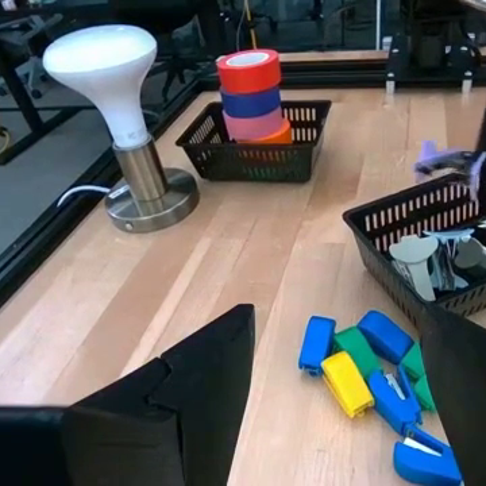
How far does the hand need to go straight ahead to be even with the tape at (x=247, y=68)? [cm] 36.4 cm
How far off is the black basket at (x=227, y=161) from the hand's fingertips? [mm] 401 mm
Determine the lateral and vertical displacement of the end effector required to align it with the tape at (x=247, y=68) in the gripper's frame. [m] left 0.058 m / up 0.076 m
